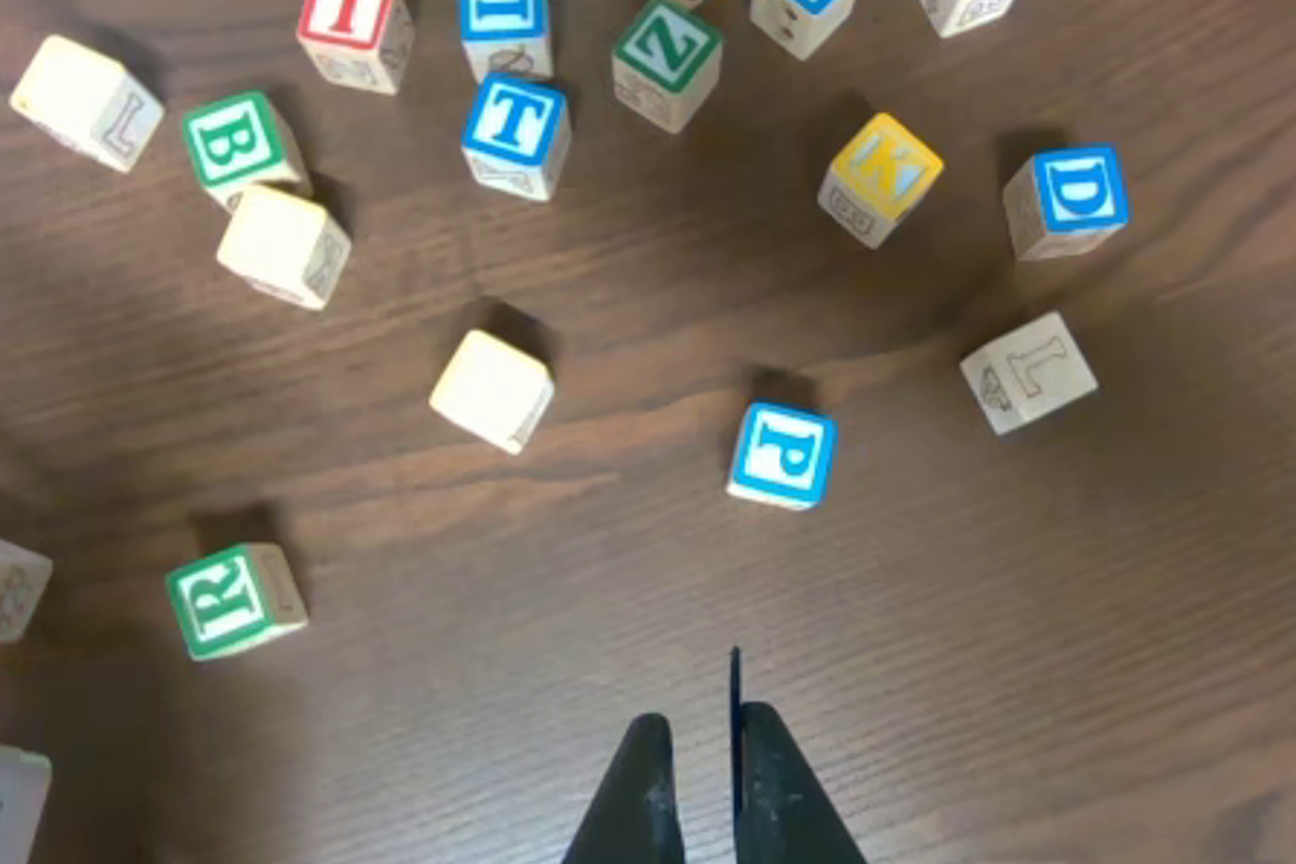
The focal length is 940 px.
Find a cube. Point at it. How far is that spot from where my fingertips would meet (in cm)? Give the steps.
Where the fingertips would meet: at (682, 796), depth ~ 9.5 cm
Cube: at (239, 604), depth ~ 30.4 cm
Ahead = object depth - fingertip depth = 30.4 - 9.5 = 20.9 cm
Right of the fingertips ~ -14.4 cm
Down from the fingertips ~ 1.5 cm
Straight-line distance = sqrt(ahead**2 + right**2 + down**2) = sqrt(20.9**2 + (-14.4)**2 + 1.5**2) = 25.4 cm
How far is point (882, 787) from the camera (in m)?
0.333
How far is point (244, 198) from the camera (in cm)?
32.3
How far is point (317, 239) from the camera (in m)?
0.323
